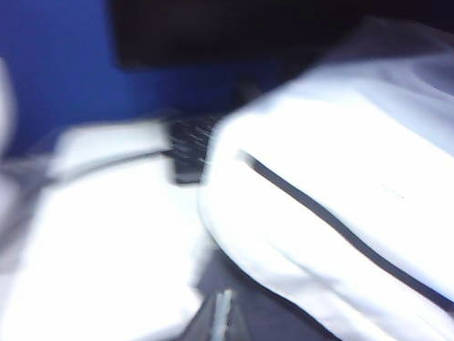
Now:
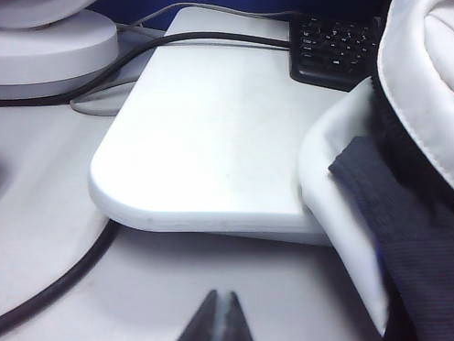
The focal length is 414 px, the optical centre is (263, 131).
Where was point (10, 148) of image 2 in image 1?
out of view
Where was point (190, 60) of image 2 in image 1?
[76, 194]
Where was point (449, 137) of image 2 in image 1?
[250, 252]
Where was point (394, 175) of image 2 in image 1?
[232, 277]
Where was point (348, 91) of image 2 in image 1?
hidden
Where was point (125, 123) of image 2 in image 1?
[26, 282]
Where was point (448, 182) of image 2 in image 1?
[257, 281]
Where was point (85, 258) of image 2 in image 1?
out of view
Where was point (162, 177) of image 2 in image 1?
[65, 325]
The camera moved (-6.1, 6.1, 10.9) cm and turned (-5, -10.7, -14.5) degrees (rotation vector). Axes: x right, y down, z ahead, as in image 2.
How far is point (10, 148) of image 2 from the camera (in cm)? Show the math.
Match in image 1: out of view, so can't triangulate
Depth ~ 35.8 cm
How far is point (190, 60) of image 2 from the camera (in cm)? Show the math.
Match in image 1: (76, 194)
Lens distortion: small
With the camera's turn undone = (76, 194) rotated by (5, 10.7, 14.5) degrees = (158, 119)
Shift in y = 119 - 60 = 59 px
Pixels from centre = 119 - 131 = -12 px
Depth = (focal length * move down - pixels from centre * move ahead) / shift = (414 * 6.1 - (-12) * 10.9) / 59 = (2525.4 - (-130.8)) / 59 = 2656.2 / 59 = 45.0 cm
